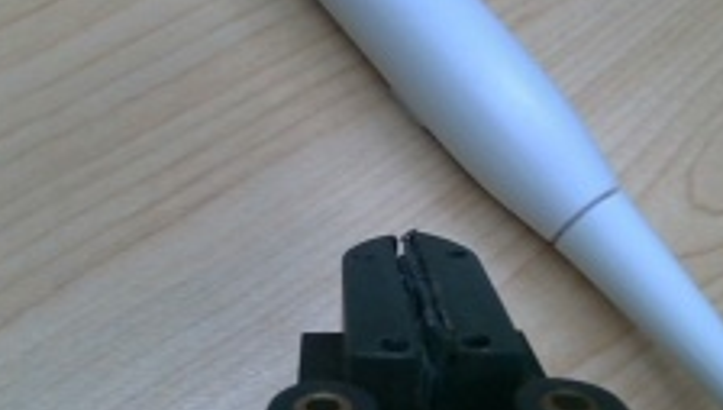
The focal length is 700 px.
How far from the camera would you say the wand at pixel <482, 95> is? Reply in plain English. From the lens, the wand at pixel <482, 95> is about 137 millimetres away.
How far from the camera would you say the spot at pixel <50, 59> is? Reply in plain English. From the lens, the spot at pixel <50, 59> is about 153 millimetres away.
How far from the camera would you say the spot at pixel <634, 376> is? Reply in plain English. From the lens, the spot at pixel <634, 376> is about 133 millimetres away.
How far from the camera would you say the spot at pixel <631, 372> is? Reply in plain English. From the lens, the spot at pixel <631, 372> is about 133 millimetres away.
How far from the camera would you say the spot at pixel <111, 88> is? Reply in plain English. From the lens, the spot at pixel <111, 88> is about 151 millimetres away.
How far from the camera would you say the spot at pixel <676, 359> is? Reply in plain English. From the lens, the spot at pixel <676, 359> is about 127 millimetres away.
